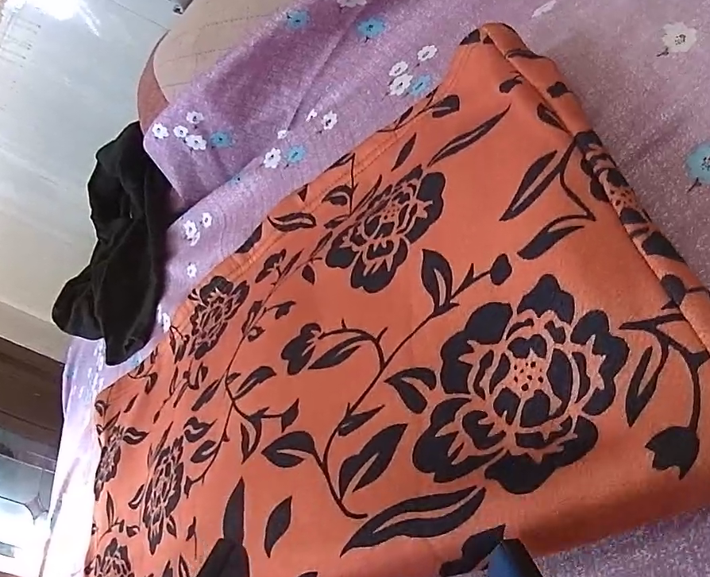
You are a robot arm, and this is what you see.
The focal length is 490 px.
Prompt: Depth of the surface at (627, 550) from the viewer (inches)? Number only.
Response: 4.3

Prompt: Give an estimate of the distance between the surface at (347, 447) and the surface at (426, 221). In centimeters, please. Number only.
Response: 10.5

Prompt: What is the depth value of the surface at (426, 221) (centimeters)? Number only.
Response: 21.7

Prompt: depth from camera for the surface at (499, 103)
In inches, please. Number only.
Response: 8.2

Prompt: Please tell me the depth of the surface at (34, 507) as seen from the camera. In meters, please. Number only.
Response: 0.920

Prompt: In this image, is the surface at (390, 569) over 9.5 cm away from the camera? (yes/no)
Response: Yes

